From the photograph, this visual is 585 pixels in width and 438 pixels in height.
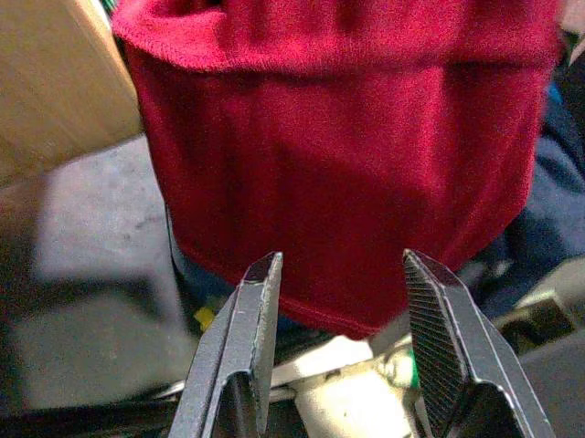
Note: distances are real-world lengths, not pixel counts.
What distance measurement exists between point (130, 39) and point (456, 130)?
0.450 ft

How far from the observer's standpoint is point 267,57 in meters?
0.140

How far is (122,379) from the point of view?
1.014 feet

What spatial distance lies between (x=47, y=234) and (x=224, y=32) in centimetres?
30.7

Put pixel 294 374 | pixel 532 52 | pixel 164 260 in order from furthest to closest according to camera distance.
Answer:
1. pixel 294 374
2. pixel 164 260
3. pixel 532 52

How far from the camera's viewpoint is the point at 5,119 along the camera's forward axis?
0.144 m

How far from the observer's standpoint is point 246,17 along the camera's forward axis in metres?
0.143

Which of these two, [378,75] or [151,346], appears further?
[151,346]

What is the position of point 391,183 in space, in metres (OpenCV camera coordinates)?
(0.039, -0.014, 0.153)

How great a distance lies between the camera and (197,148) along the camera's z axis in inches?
6.59

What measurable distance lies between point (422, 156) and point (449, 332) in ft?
0.303

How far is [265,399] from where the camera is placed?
0.253 feet

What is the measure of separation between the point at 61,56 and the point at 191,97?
4.7cm

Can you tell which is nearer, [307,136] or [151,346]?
[307,136]

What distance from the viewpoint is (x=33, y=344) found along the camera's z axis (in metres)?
0.299

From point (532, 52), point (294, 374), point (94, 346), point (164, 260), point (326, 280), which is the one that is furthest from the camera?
point (294, 374)

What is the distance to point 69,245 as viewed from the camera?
355 millimetres

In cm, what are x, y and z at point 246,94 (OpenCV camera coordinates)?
(-2.0, -4.8, 14.5)

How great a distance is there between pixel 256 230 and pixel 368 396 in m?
0.699

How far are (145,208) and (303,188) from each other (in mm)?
293

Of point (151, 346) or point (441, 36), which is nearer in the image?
point (441, 36)

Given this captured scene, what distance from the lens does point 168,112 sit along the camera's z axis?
6.40 inches

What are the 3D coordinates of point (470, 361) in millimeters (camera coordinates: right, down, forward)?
(31, 26, 67)
